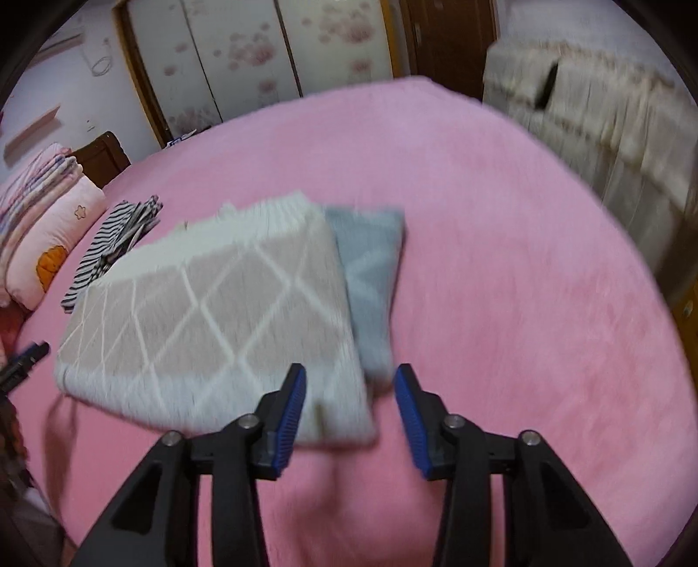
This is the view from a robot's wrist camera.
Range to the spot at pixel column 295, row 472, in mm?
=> About 135 mm.
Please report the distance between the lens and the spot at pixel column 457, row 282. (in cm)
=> Approximately 19.7 cm.
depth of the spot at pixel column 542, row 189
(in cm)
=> About 25.3 cm.
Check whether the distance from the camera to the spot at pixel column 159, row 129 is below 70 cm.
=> No
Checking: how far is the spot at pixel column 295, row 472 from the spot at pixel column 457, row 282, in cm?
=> My estimate is 17.6 cm.
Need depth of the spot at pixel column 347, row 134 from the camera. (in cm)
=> 45.9 cm or so.
